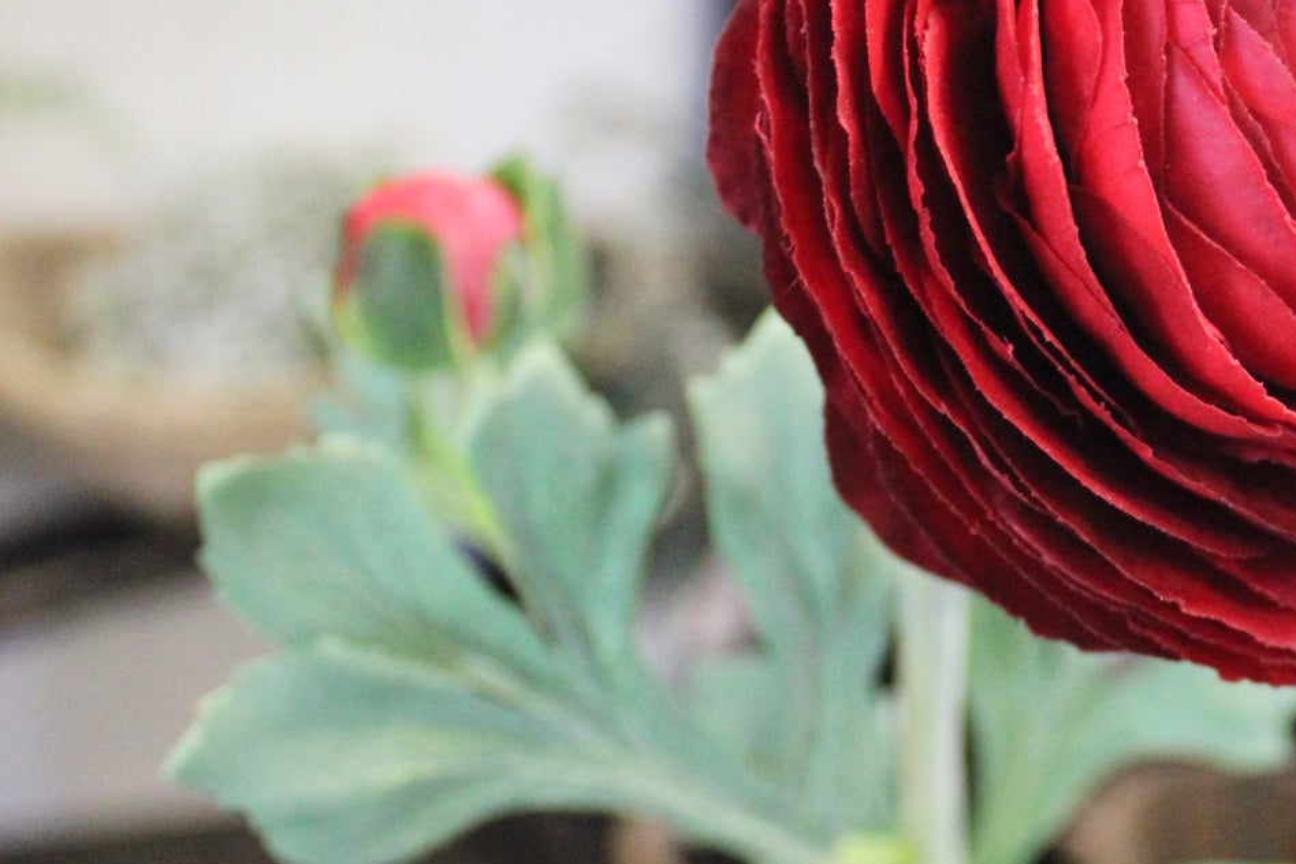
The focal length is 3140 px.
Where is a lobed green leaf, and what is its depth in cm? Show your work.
Pixel: (794, 591)
Endpoints: (762, 319), (838, 831)
Span in the image = sqrt((838 - 762)^2 + (831 - 319)^2) = 518 px
Actual span: about 5.8 cm
Distance = focal length * actual span / span in the image = 3140 * 5.8 / 518 = 35.2 cm
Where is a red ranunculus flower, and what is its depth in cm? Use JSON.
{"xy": [1237, 134], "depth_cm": 25.6}
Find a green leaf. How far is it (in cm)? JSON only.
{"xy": [429, 688], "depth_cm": 33.0}
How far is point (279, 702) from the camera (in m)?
0.318
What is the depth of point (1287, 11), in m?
0.264
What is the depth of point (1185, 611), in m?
0.257
